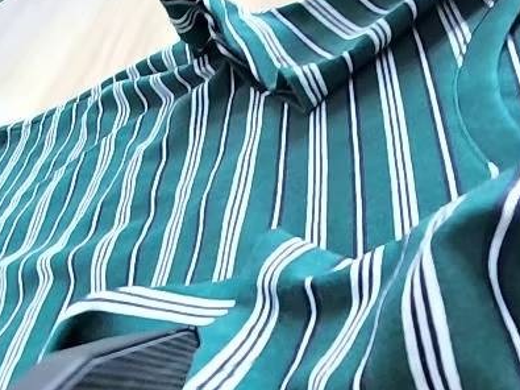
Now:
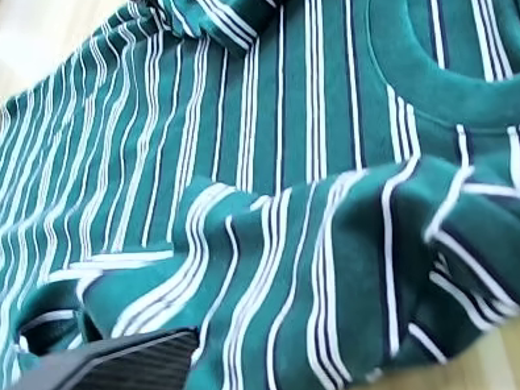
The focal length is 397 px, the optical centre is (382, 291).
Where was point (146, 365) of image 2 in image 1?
on the gripper
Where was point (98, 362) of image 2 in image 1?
on the gripper
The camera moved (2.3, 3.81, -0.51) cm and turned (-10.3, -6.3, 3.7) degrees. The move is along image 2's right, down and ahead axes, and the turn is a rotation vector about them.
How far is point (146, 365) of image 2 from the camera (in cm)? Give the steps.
Match in image 1: it moves with the camera, so can't triangulate
Depth ≈ 7.7 cm
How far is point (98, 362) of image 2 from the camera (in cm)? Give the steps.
Match in image 1: it moves with the camera, so can't triangulate
Depth ≈ 6.4 cm
